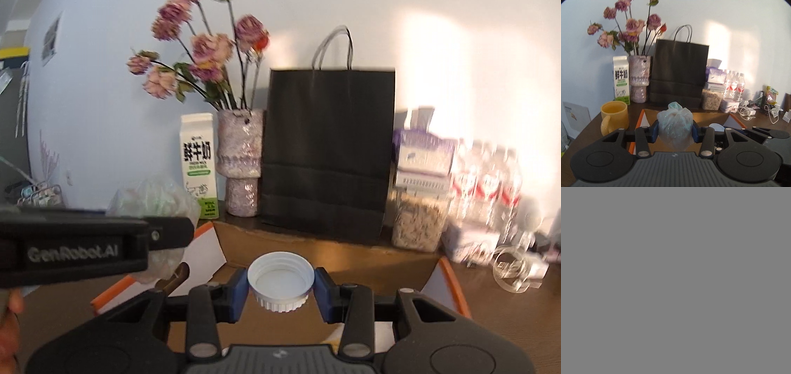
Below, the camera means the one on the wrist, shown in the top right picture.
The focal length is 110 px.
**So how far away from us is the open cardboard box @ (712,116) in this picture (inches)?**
14.7 in.

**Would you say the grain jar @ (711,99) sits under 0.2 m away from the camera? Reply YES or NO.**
NO.

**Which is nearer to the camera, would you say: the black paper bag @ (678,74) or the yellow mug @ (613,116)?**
The yellow mug.

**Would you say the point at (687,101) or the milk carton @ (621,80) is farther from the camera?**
The point at (687,101).

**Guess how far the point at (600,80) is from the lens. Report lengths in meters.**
0.585 m.

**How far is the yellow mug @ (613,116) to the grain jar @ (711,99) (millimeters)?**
445 mm.

